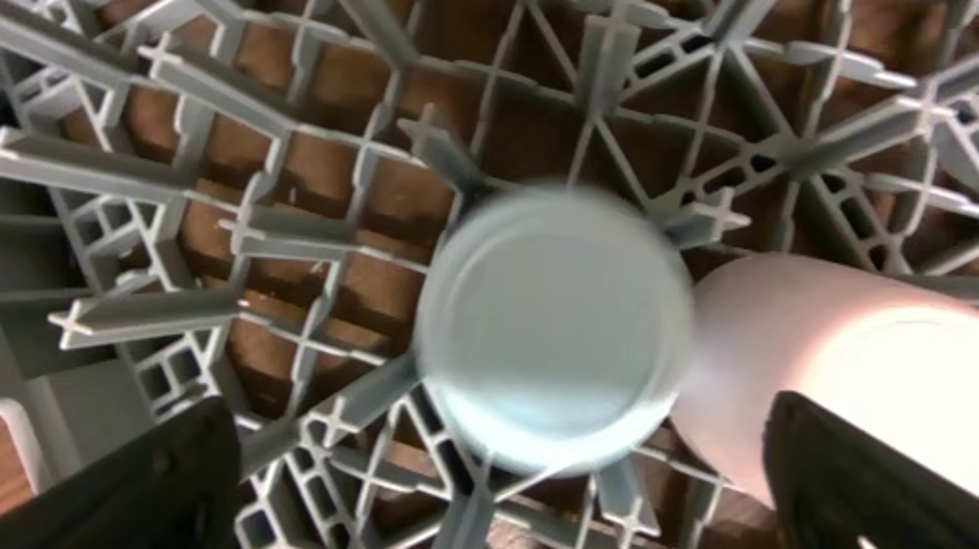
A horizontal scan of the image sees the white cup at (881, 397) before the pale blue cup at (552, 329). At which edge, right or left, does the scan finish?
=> left
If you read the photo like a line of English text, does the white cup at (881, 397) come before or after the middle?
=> after
